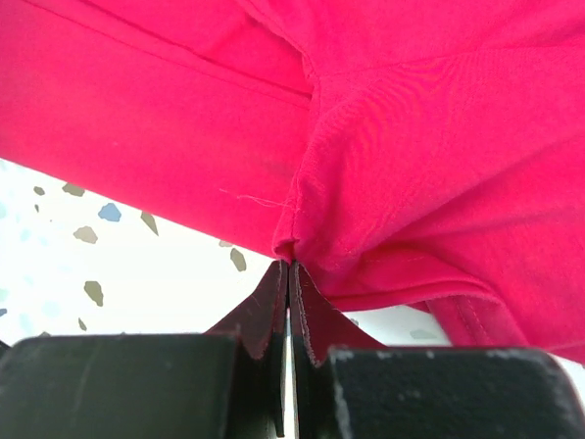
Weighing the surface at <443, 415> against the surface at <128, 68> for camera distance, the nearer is the surface at <443, 415>.
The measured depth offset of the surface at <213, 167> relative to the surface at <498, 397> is 177 mm.
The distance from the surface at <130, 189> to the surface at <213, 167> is 59 mm.
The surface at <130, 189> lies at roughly 230 mm from the camera.
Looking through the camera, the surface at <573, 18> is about 144 mm away.
